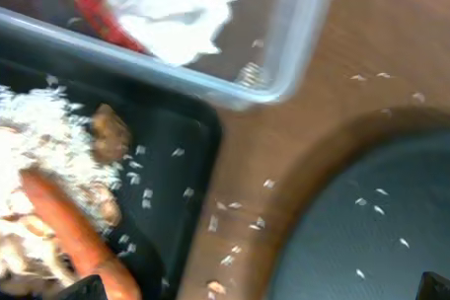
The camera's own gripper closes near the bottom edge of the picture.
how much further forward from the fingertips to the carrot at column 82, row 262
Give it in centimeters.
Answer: roughly 10.7 cm
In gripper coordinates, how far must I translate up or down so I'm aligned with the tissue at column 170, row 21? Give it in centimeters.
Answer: up 7.3 cm
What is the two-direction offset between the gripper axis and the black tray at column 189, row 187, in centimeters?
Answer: left 6.1 cm, down 5.3 cm
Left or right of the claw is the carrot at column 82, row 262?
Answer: left
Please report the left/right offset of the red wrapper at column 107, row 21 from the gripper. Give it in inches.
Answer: left 4.8 in
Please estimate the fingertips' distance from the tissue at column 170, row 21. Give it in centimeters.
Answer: roughly 22.0 cm
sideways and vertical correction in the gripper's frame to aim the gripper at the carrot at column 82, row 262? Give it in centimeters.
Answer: left 13.0 cm, down 8.2 cm
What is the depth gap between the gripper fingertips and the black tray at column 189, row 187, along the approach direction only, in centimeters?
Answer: roughly 16.6 cm
